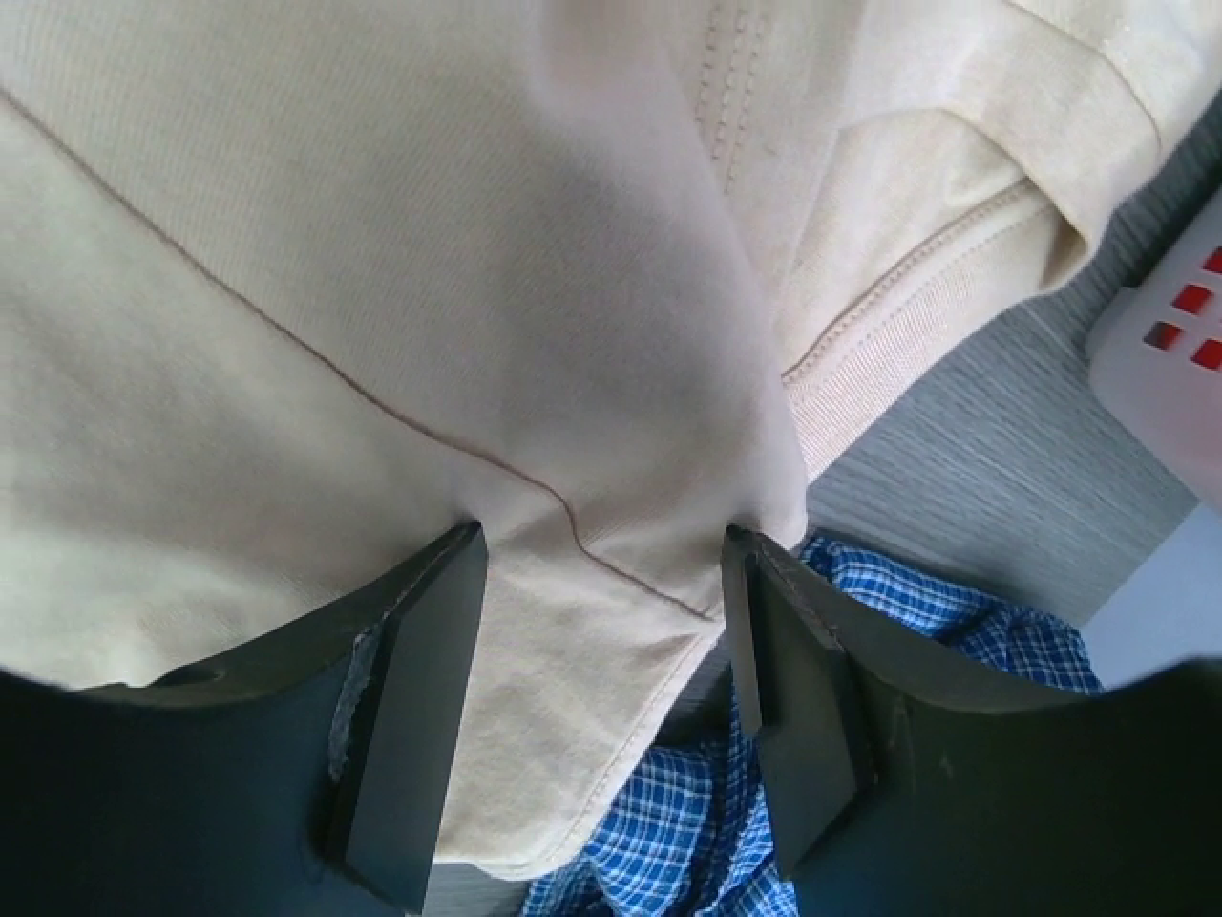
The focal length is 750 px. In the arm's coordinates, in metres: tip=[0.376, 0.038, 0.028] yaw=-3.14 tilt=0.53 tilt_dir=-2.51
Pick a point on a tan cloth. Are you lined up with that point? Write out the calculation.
Tan cloth: at (367, 272)
Spot straight below the gripper: (594, 541)
Error right in the image ≈ -0.034 m
Error up in the image ≈ 0.058 m
Image right, in the arm's axes = (cos(yaw), sin(yaw)) = (cos(-3.14), sin(-3.14)) = (-1.000, -0.002)
Image up, in the arm's axes = (-sin(yaw), cos(yaw)) = (0.002, -1.000)
Move = error right × image right + error up × image up = -0.034 × (-1.000, -0.002) + 0.058 × (0.002, -1.000) = (0.034, -0.058) m
Target = tip + move = (0.376, 0.038) + (0.034, -0.058) = (0.410, -0.020) m
Distance to move = √(0.034² + (-0.058)²) = 0.067 m
Lined up (within 0.02 m)? 0.067 ≥ 0.02, so no
